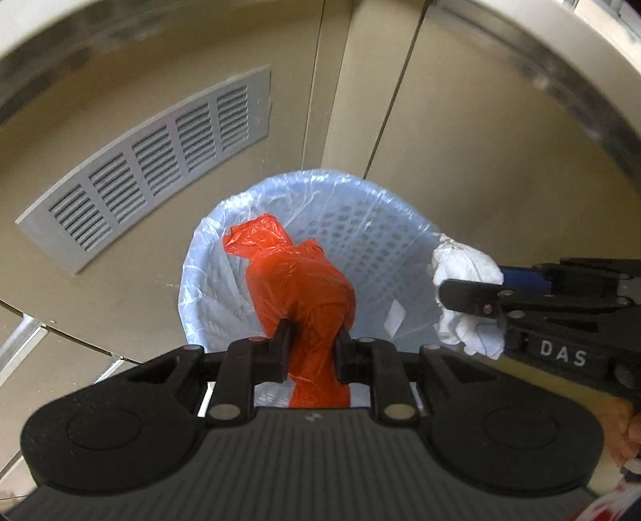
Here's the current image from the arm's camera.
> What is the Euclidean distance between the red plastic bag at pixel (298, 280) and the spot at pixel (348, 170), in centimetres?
28.4 centimetres
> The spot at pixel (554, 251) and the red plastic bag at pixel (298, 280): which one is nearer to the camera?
the red plastic bag at pixel (298, 280)
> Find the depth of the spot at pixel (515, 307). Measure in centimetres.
10.8 centimetres
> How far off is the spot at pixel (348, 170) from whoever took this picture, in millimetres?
395 millimetres
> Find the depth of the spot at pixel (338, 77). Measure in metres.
0.293 metres
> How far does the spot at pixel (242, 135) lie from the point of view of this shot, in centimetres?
25.5 centimetres
